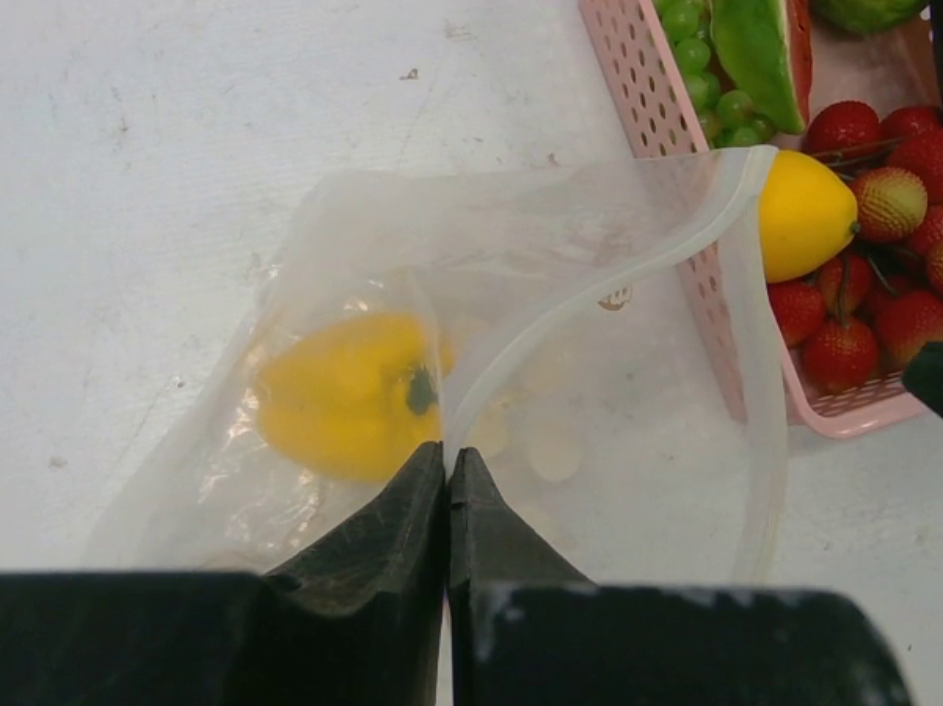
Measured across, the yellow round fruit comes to 46 millimeters.
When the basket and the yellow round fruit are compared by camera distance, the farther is the basket.
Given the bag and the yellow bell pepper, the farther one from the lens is the bag.
